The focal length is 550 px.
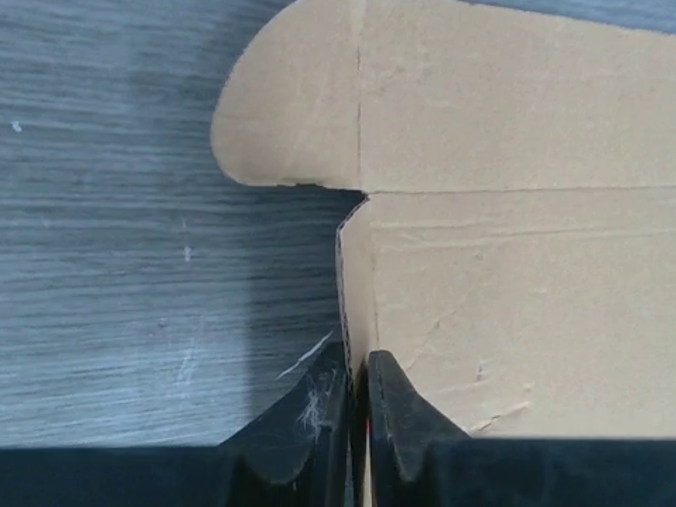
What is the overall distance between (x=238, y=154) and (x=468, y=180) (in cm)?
8.0

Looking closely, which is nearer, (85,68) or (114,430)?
(85,68)

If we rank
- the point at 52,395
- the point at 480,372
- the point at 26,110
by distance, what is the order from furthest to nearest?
1. the point at 480,372
2. the point at 52,395
3. the point at 26,110

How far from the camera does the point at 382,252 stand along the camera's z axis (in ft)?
0.587

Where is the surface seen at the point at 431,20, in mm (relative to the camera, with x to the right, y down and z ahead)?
(30, -73, 176)

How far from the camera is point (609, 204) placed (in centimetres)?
21.7

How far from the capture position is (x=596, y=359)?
0.226 m

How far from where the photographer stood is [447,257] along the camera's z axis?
190 mm

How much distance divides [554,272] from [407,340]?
0.069 meters

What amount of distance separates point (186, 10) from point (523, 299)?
148 millimetres

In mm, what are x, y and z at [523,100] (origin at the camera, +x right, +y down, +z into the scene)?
(65, -53, 194)

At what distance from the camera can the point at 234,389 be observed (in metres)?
0.191

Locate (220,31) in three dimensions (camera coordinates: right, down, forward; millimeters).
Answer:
(-33, -62, 159)

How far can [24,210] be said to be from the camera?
0.153 m

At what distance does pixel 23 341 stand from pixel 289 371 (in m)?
0.084

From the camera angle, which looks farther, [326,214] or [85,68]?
[326,214]

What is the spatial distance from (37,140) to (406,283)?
11.5 centimetres

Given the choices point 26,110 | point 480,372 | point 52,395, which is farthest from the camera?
point 480,372

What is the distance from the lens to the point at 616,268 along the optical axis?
0.734 feet

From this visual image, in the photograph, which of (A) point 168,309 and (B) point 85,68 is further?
(A) point 168,309

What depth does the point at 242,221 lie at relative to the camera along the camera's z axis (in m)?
0.176

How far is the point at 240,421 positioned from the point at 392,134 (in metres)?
0.112

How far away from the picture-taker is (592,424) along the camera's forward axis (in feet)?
0.754
